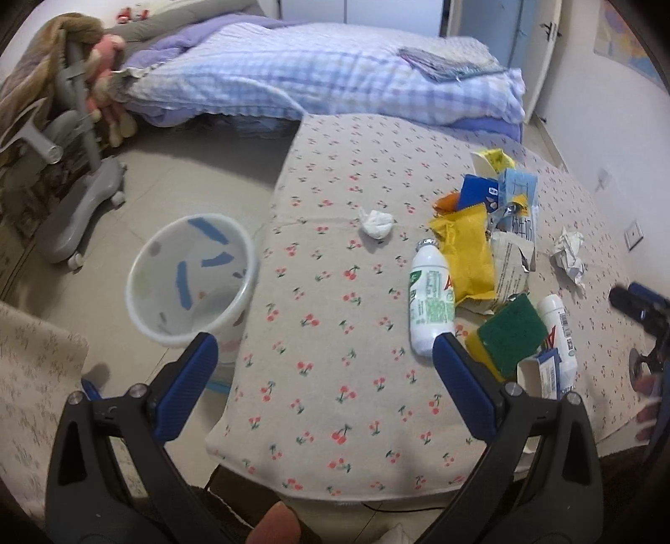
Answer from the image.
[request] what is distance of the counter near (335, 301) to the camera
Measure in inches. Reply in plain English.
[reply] The camera sees the counter near (335, 301) at a depth of 9.8 inches.
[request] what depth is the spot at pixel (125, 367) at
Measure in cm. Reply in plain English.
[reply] The camera is separated from the spot at pixel (125, 367) by 48.2 centimetres.
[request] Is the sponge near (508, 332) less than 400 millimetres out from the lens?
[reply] Yes
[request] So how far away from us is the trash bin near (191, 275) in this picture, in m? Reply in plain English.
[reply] The trash bin near (191, 275) sits 0.403 metres from the camera.
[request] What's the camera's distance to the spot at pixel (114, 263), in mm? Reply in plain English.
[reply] In this image, the depth of the spot at pixel (114, 263) is roughly 653 millimetres.
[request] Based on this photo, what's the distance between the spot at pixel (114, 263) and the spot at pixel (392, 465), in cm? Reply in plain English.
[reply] The straight-line distance between the spot at pixel (114, 263) and the spot at pixel (392, 465) is 92.4 centimetres.
